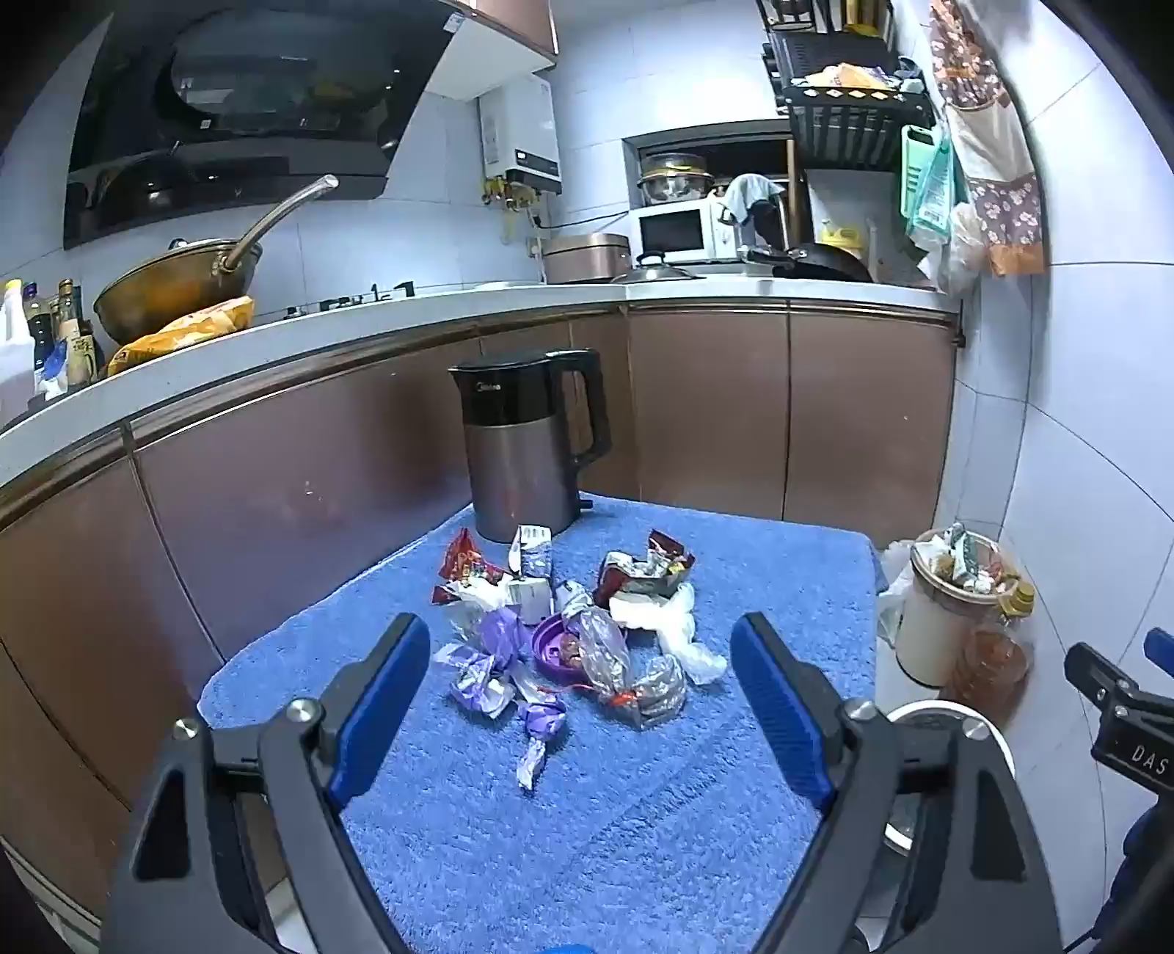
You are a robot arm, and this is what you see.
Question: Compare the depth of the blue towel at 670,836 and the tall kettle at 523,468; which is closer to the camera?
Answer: the blue towel

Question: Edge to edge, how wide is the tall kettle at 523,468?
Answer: 19.0cm

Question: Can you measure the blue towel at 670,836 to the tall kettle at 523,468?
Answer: 45.2cm

